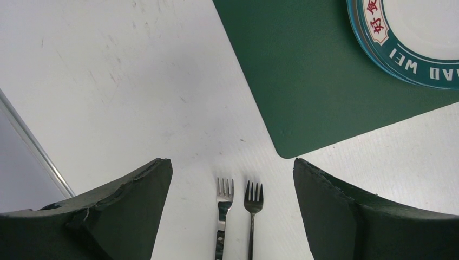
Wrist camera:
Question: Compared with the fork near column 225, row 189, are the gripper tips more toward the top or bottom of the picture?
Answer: top

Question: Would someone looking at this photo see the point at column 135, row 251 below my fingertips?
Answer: yes

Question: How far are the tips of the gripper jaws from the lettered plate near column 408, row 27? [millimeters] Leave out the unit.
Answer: 228

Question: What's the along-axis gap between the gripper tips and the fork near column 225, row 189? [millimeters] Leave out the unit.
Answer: 69

